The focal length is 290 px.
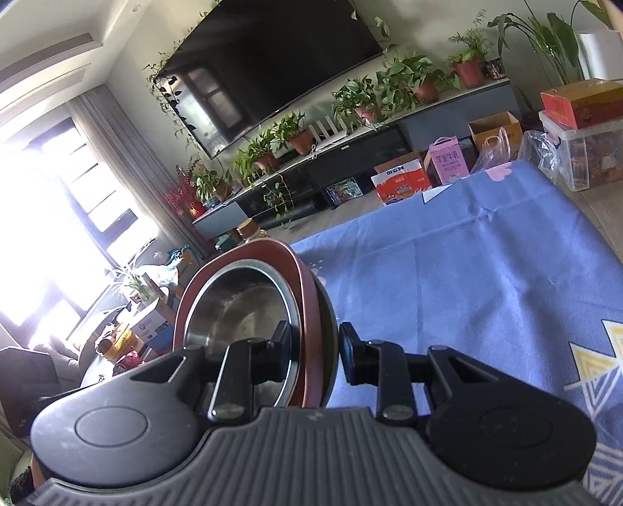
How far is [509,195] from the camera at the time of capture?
268 millimetres

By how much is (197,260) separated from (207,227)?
0.30 m

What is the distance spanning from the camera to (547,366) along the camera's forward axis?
130 mm

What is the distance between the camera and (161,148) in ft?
6.93

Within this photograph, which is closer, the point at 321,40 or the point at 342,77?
the point at 321,40

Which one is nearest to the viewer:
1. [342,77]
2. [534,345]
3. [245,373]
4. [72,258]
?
[245,373]

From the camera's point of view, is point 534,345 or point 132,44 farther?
point 132,44

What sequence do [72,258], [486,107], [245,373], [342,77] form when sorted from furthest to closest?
[72,258]
[342,77]
[486,107]
[245,373]

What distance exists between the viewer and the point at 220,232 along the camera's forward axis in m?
2.26

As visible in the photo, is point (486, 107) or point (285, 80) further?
point (285, 80)

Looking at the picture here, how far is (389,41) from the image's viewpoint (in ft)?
3.71

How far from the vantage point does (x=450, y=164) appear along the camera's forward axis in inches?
42.64

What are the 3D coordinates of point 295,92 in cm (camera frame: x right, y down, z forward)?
(-10.2, -93.9, 145.1)

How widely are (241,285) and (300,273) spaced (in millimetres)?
54

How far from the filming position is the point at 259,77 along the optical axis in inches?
56.71

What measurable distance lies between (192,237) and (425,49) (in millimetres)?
2223

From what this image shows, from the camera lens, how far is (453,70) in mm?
1002

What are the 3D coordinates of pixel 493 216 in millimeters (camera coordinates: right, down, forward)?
(192, -44, 264)

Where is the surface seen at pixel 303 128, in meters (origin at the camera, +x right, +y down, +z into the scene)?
(-0.058, -0.771, 1.598)

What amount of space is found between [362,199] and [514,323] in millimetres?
1538

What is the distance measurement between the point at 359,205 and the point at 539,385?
1537 millimetres

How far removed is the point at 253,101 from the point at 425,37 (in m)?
1.07

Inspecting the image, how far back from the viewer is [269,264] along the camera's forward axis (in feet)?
0.47
